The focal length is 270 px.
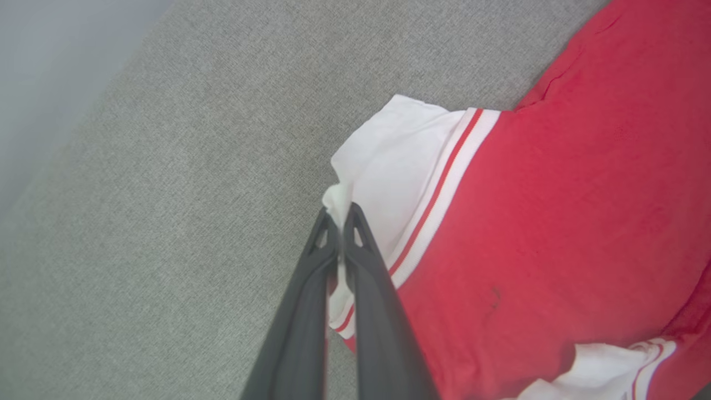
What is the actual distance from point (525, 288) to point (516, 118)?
0.363 feet

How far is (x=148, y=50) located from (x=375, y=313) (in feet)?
0.850

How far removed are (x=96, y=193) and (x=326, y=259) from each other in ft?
0.751

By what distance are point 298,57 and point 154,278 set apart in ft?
0.622

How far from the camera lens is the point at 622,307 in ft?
0.570

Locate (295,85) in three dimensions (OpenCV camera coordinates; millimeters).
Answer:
(-42, -73, 189)

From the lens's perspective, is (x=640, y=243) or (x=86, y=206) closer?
(x=640, y=243)

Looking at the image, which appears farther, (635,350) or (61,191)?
(61,191)

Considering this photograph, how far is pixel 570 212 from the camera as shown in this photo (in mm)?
175

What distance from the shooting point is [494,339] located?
0.573 feet

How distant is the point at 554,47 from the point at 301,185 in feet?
0.632

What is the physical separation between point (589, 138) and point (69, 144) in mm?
389

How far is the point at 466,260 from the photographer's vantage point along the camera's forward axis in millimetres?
176

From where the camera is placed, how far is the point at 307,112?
0.187 meters

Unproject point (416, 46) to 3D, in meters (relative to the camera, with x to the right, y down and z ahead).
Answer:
(0.042, -0.097, 0.183)

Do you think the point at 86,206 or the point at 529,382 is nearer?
the point at 529,382

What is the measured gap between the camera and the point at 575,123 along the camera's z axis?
0.571ft

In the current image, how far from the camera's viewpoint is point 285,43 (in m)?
0.191

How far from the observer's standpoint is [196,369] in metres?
0.188

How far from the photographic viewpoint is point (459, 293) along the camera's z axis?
175mm

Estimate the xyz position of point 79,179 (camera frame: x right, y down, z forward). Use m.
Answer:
(-0.219, -0.009, 0.207)
